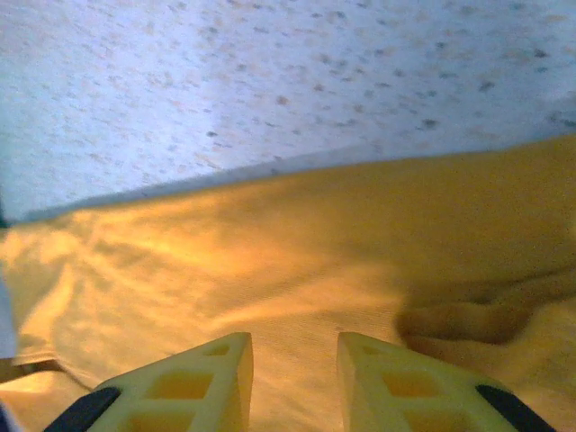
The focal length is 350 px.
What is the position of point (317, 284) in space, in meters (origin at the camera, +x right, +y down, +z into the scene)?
(0.010, 0.023, 0.125)

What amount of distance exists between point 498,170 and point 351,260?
49mm

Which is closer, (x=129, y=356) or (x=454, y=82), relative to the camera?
(x=454, y=82)

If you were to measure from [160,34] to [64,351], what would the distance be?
10.23 inches

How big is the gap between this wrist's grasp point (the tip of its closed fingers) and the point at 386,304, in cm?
3.3

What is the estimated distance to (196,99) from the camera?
0.501ft

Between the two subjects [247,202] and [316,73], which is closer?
[316,73]

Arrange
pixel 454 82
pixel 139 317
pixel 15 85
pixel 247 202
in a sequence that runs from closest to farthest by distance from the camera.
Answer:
1. pixel 454 82
2. pixel 247 202
3. pixel 139 317
4. pixel 15 85

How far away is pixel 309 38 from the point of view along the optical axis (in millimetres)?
115

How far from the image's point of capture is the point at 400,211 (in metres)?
0.100

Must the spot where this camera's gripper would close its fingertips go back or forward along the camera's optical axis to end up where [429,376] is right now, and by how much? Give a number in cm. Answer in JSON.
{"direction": "back", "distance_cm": 2.4}

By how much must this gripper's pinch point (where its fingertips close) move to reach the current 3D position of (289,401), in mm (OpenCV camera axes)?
(-1, 38, 47)

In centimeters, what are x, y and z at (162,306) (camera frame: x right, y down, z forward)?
(-6.7, 4.6, 18.5)

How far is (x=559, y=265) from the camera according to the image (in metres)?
0.081

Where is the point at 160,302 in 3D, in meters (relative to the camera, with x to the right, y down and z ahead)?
(-0.068, 0.044, 0.185)

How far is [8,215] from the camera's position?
34.1 cm

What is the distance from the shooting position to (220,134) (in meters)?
0.146

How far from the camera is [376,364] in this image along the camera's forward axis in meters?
0.071

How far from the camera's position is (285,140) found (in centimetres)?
12.7

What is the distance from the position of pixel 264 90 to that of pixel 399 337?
9.7 centimetres

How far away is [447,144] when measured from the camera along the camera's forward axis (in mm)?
94

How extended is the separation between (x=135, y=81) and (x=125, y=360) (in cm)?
16.6

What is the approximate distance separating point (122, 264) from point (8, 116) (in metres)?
0.214

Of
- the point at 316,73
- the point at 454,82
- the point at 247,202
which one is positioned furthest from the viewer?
the point at 247,202

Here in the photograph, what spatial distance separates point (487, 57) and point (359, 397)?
0.085 metres

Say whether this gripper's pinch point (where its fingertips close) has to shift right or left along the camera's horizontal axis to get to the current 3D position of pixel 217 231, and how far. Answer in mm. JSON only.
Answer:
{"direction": "left", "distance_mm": 32}

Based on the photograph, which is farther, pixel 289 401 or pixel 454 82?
pixel 289 401
